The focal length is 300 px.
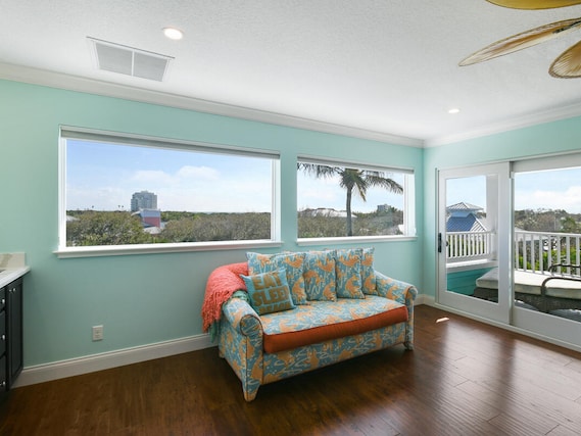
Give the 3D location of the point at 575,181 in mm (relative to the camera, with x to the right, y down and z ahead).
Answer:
(2998, -387, 3171)

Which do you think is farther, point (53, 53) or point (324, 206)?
point (324, 206)

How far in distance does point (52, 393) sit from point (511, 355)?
4016mm

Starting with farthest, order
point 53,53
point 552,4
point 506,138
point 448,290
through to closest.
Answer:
point 448,290 → point 506,138 → point 53,53 → point 552,4

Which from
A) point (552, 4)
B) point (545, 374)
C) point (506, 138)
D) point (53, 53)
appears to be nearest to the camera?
point (552, 4)

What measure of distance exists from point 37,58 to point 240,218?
213 cm

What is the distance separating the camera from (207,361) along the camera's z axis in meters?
2.87

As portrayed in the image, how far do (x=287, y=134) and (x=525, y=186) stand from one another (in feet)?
9.43

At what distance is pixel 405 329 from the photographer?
3.01 meters

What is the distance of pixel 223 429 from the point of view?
6.42ft

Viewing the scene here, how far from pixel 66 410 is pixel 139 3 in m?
2.66

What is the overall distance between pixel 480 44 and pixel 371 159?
2246 mm

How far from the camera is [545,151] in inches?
130

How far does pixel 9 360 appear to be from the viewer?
215 centimetres

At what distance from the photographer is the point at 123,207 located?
117 inches

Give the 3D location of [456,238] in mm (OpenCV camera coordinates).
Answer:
(2356, 289, 4285)

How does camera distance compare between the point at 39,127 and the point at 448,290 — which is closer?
the point at 39,127

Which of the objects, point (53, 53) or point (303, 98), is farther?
point (303, 98)

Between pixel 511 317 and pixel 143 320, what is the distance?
13.5 ft

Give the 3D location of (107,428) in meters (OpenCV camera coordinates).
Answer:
(-1.18, 1.36, 1.98)

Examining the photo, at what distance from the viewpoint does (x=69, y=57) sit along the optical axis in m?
2.26

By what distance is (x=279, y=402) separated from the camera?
2236 mm

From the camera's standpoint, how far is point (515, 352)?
9.92 feet
